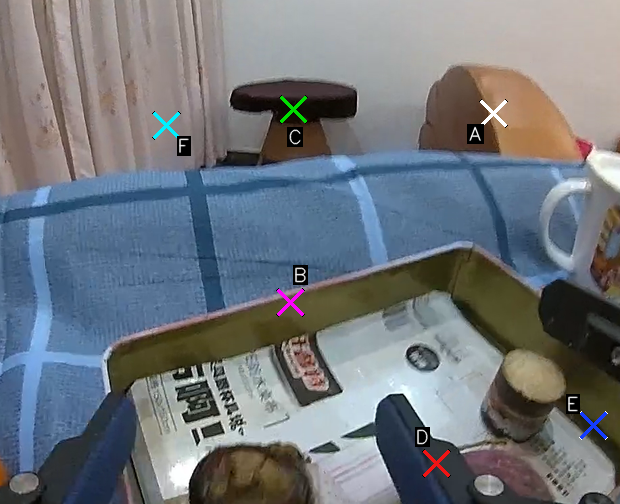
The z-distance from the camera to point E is 16.1 cm.
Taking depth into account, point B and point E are 16.9 cm apart.
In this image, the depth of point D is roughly 8.1 cm.
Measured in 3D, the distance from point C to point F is 61.6 cm.
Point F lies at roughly 187.5 cm from the camera.
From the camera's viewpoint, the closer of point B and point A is point B.
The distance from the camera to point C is 187.1 cm.
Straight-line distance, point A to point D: 121.2 cm.
